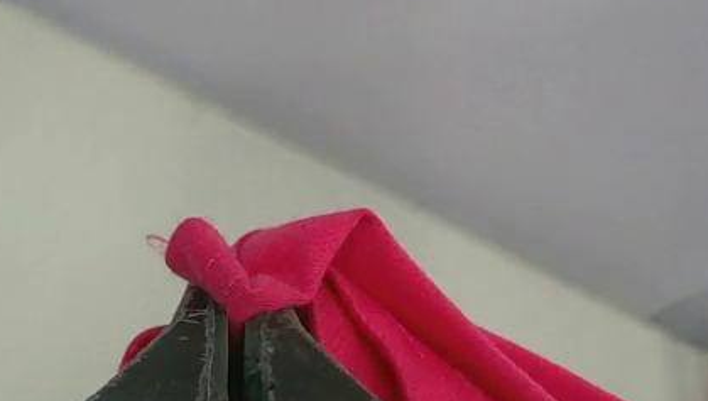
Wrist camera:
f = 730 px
Ranking pixel (345, 137) and pixel (377, 16) by depth, the farther comes out as pixel (345, 137).
As far as I can tell, pixel (348, 320) is 15.3cm from the camera.
Looking at pixel (63, 379) and pixel (98, 2), the camera sits closer to pixel (63, 379).
Along the camera's viewing axis, pixel (370, 251) is 14.9cm out.
From pixel (98, 2) to pixel (673, 87) it is 53.6cm.
